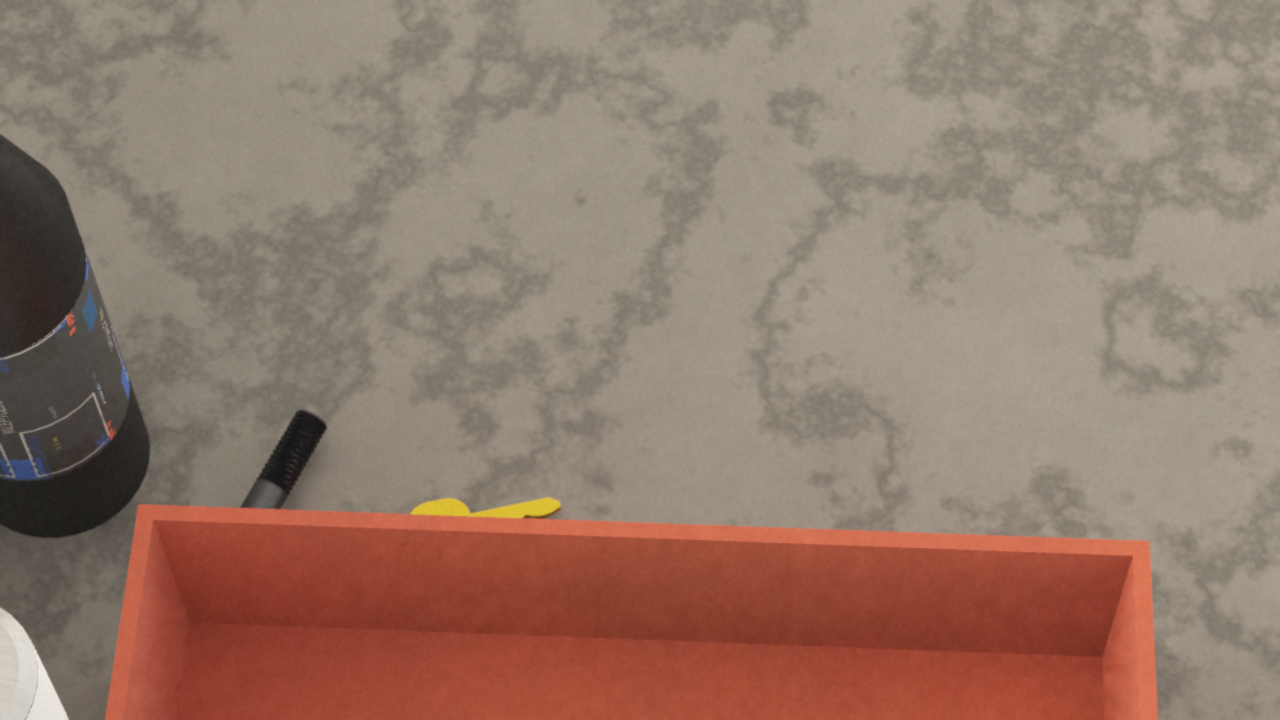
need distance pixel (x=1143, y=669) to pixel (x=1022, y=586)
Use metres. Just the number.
0.053
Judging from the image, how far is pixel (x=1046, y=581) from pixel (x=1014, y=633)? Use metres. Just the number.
0.038
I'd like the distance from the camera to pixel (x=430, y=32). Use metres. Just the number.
1.028
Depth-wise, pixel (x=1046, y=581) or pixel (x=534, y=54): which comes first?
pixel (x=1046, y=581)
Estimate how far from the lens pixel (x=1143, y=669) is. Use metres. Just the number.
0.816
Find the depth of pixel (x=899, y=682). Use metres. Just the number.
0.893
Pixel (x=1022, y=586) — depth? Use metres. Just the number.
0.855
